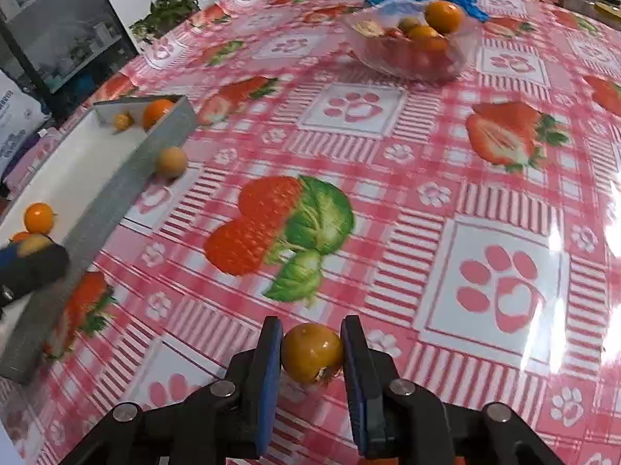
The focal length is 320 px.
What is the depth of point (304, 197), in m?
0.20
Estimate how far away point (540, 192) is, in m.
0.16
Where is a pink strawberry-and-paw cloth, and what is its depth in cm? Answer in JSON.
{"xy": [423, 202], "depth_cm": 17.7}
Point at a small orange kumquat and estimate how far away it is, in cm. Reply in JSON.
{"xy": [313, 353], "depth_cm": 10.6}
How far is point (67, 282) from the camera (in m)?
0.20
